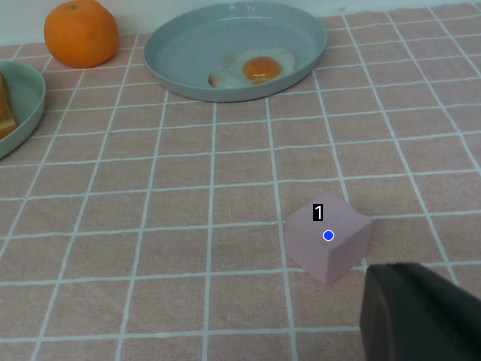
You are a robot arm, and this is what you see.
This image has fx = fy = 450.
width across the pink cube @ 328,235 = 4.9 centimetres
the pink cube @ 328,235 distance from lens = 25.3 centimetres
